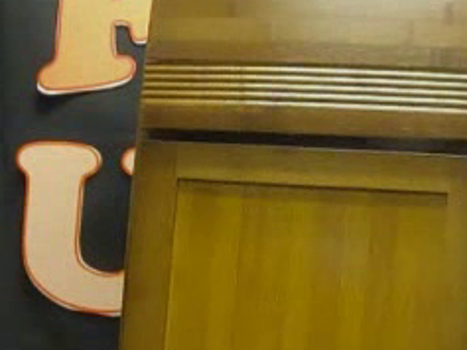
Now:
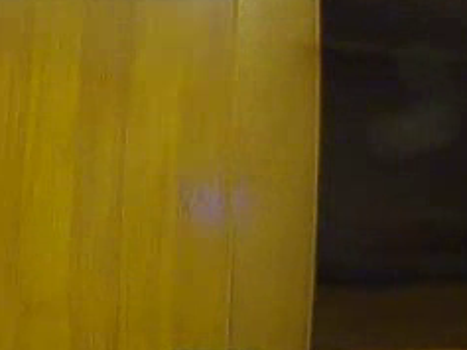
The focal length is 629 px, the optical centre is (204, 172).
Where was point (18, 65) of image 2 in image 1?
[337, 244]
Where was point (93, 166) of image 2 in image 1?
[374, 295]
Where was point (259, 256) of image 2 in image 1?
[451, 340]
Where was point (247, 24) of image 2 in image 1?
[453, 224]
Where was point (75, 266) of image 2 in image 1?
[361, 344]
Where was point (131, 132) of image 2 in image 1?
[393, 279]
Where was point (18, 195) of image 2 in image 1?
[335, 309]
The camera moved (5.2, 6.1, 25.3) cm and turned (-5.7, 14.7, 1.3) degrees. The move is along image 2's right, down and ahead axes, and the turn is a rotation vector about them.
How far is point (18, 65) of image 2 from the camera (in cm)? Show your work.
Match in image 1: (337, 244)
Lens distortion: too large to triangulate
Estimated depth: about 23.8 cm
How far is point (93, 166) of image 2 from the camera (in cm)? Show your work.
Match in image 1: (374, 295)
Lens distortion: too large to triangulate
Estimated depth: about 23.9 cm
